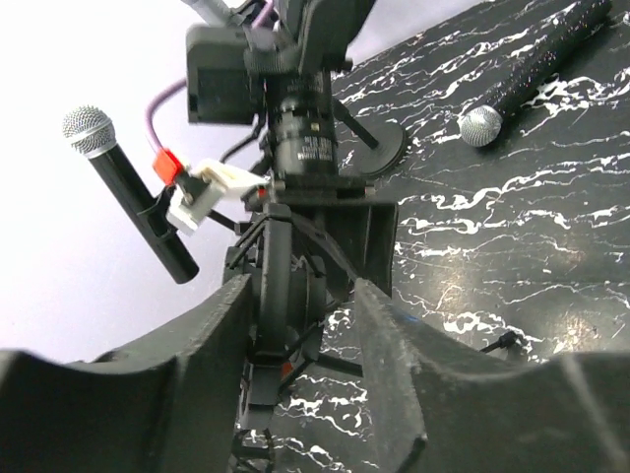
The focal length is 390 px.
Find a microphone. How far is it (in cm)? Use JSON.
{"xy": [89, 128], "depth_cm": 38.8}
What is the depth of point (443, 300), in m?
0.493
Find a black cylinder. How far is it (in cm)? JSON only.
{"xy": [300, 118], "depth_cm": 30.1}
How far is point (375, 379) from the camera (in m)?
0.107
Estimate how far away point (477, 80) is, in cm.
60.1
